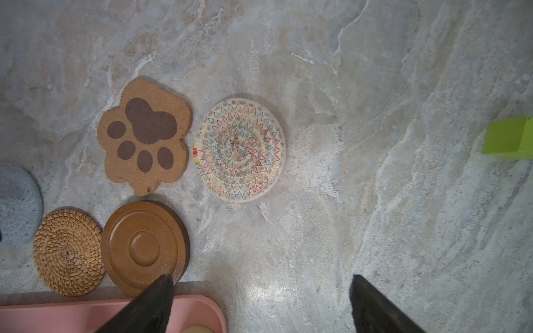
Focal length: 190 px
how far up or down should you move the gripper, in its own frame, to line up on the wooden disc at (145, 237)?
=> 0.08 m down
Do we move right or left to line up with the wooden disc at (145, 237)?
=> left
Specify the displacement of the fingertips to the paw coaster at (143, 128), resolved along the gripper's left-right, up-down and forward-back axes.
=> 0.14 m to the left, then 0.03 m up, then 0.16 m forward
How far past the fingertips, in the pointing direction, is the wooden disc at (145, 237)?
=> roughly 0.11 m
